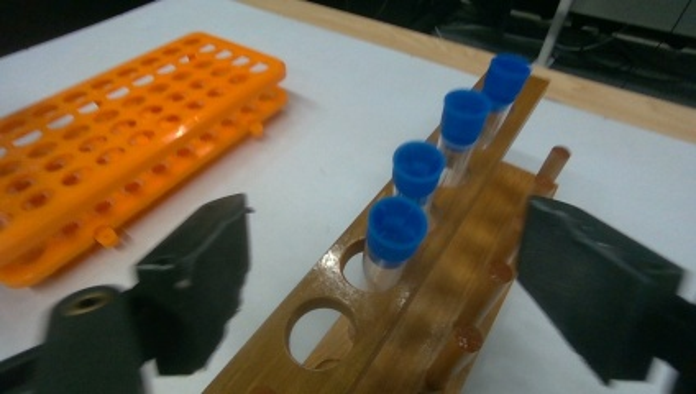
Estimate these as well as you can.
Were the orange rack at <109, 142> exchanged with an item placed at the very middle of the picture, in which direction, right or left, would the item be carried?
left
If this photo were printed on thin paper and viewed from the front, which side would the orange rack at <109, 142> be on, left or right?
left
